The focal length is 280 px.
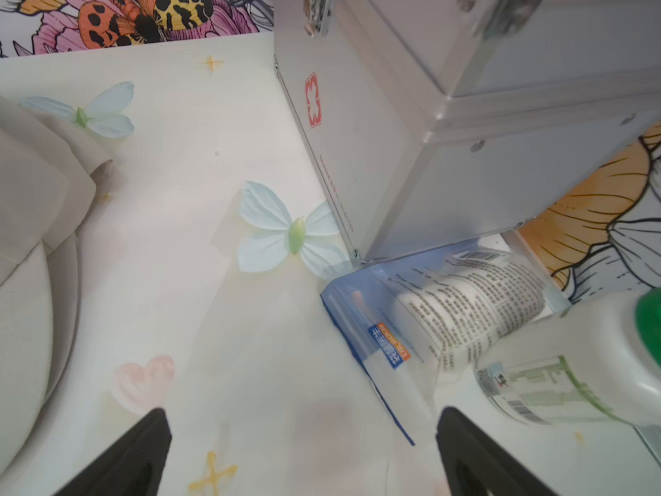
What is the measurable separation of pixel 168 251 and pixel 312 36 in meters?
0.172

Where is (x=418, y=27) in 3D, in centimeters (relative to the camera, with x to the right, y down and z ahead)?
(3.0, -7.1, 10.2)

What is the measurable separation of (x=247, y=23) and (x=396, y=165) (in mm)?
372

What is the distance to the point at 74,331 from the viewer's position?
0.161m

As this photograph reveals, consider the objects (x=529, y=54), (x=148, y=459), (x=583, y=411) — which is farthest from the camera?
(x=583, y=411)

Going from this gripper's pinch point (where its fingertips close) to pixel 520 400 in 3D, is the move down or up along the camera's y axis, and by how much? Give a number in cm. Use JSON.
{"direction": "down", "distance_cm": 2.1}

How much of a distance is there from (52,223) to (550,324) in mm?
299

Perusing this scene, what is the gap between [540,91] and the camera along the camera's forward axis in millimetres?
120

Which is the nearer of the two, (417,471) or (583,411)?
(583,411)

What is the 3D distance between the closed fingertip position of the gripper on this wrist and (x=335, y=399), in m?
0.081

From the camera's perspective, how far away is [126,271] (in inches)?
7.27

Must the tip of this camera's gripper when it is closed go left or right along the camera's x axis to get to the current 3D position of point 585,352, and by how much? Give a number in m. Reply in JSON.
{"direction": "right", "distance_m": 0.109}

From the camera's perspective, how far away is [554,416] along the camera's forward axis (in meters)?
0.145

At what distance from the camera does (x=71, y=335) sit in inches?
6.25

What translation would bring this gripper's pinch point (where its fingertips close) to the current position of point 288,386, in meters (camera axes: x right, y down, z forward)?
(-0.017, 0.025, 0.073)

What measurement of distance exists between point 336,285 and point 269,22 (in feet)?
1.234

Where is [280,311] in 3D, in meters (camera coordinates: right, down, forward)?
(-0.035, 0.042, 0.188)

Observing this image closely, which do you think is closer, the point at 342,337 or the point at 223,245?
the point at 342,337

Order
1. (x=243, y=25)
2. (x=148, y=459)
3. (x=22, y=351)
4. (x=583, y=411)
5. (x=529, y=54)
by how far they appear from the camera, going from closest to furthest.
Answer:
(x=148, y=459) < (x=529, y=54) < (x=583, y=411) < (x=22, y=351) < (x=243, y=25)

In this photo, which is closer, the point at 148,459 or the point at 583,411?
the point at 148,459

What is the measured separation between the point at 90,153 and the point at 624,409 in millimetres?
324

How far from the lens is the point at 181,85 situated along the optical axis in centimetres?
29.1

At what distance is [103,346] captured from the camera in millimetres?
160

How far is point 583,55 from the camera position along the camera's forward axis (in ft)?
0.368

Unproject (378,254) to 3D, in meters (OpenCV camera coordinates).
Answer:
(0.032, 0.005, 0.194)

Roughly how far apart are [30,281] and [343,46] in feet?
0.799

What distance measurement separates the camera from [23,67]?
27.5 centimetres
